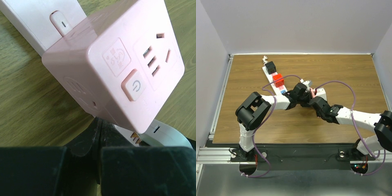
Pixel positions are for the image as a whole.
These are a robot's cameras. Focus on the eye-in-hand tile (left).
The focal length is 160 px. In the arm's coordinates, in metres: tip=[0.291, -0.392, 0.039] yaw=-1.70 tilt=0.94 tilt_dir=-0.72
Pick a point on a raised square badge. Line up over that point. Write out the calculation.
Raised square badge: pixel (116, 57)
Where the gripper would land: (88, 112)
Offset right in the picture ≈ -0.031 m (measured in the arm's xy plane; from this camera angle, the point appears right of the landing spot)
Offset up in the picture ≈ 0.047 m
Picture right, in the arm's axes = (cos(yaw), sin(yaw)) = (cos(-1.70), sin(-1.70)) = (-0.129, -0.992)
Picture up, in the arm's axes = (-sin(yaw), cos(yaw)) = (0.992, -0.129)
Move = offset right * picture right + offset up * picture up = -0.031 * (-0.129, -0.992) + 0.047 * (0.992, -0.129) = (0.051, 0.025) m
Goal = tip + move = (0.291, -0.392) + (0.051, 0.025) = (0.342, -0.367) m
Length of the move = sqrt(0.051^2 + 0.025^2) = 0.057 m
Lined up before moving (within 0.02 m)? 0.057 >= 0.02, so no
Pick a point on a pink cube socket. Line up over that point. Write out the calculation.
Pink cube socket: pixel (80, 78)
Where the gripper would land: (88, 112)
Offset right in the picture ≈ -0.041 m
Offset up in the picture ≈ 0.037 m
Picture right, in the arm's axes = (cos(yaw), sin(yaw)) = (cos(-1.70), sin(-1.70)) = (-0.129, -0.992)
Picture up, in the arm's axes = (-sin(yaw), cos(yaw)) = (0.992, -0.129)
Move = offset right * picture right + offset up * picture up = -0.041 * (-0.129, -0.992) + 0.037 * (0.992, -0.129) = (0.042, 0.036) m
Goal = tip + move = (0.291, -0.392) + (0.042, 0.036) = (0.333, -0.356) m
Length of the move = sqrt(0.042^2 + 0.036^2) = 0.055 m
Lined up before moving (within 0.02 m)? 0.055 >= 0.02, so no
